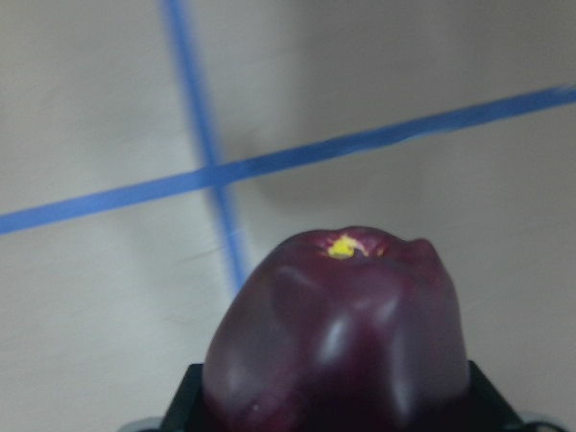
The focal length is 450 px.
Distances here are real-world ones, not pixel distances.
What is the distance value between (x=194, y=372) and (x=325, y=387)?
42 mm

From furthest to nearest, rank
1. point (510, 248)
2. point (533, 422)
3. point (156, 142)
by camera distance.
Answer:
point (510, 248), point (156, 142), point (533, 422)

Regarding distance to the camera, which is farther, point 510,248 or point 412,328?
point 510,248

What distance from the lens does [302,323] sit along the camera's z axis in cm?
13.2

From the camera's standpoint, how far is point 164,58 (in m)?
0.211

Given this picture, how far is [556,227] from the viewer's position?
24.7 cm

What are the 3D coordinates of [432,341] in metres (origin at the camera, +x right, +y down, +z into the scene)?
(0.046, 0.040, 0.141)

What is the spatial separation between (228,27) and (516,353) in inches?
9.98

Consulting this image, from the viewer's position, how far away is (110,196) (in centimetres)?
23.5

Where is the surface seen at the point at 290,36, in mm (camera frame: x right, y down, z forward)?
(1, -84, 209)

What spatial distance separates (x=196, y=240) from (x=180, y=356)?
0.078 meters

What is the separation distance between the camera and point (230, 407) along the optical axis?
12.9 centimetres

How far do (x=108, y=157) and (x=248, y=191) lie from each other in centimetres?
7.2

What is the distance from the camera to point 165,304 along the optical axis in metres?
0.259

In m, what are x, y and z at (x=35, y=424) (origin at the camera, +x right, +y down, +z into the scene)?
(-0.160, 0.132, 0.287)

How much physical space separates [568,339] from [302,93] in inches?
8.81

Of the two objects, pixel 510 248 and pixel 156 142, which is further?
pixel 510 248

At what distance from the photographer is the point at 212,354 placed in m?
0.142

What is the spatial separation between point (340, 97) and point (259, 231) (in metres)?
0.082

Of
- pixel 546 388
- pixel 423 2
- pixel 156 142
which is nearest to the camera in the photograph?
pixel 423 2

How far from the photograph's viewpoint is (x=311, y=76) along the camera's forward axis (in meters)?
0.216

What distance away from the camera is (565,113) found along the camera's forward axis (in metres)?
0.225
